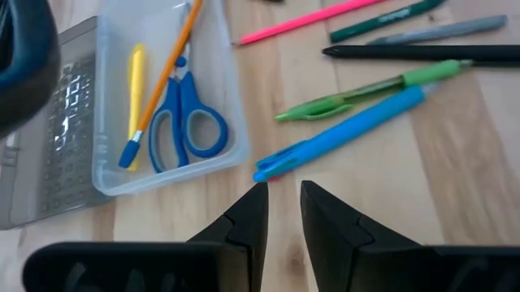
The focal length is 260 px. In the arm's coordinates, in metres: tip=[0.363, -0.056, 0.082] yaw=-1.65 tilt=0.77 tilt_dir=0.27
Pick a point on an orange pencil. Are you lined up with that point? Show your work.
Orange pencil: at (162, 77)
Going straight down, the gripper lands at: (315, 217)
Gap right in the image ≈ -0.132 m
Gap up in the image ≈ 0.133 m
Image right, in the arm's axes = (cos(yaw), sin(yaw)) = (cos(-1.65), sin(-1.65)) = (-0.079, -0.997)
Image up, in the arm's axes = (-sin(yaw), cos(yaw)) = (0.997, -0.079)
Move = gap right × image right + gap up × image up = -0.132 × (-0.079, -0.997) + 0.133 × (0.997, -0.079) = (0.143, 0.121) m
New position = tip + move = (0.363, -0.056) + (0.143, 0.121) = (0.506, 0.065) m
Length of the move = √(0.143² + 0.121²) = 0.187 m
Lined up (within 0.02 m)? 0.187 ≥ 0.02, so no
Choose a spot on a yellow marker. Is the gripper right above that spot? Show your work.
Yellow marker: at (136, 85)
Going straight down, the gripper lands at: (315, 217)
Gap right in the image ≈ -0.165 m
Gap up in the image ≈ 0.133 m
Image right, in the arm's axes = (cos(yaw), sin(yaw)) = (cos(-1.65), sin(-1.65)) = (-0.079, -0.997)
Image up, in the arm's axes = (-sin(yaw), cos(yaw)) = (0.997, -0.079)
Move = gap right × image right + gap up × image up = -0.165 × (-0.079, -0.997) + 0.133 × (0.997, -0.079) = (0.146, 0.154) m
New position = tip + move = (0.363, -0.056) + (0.146, 0.154) = (0.509, 0.098) m
Length of the move = √(0.146² + 0.154²) = 0.212 m
Lined up (within 0.02 m)? 0.212 ≥ 0.02, so no
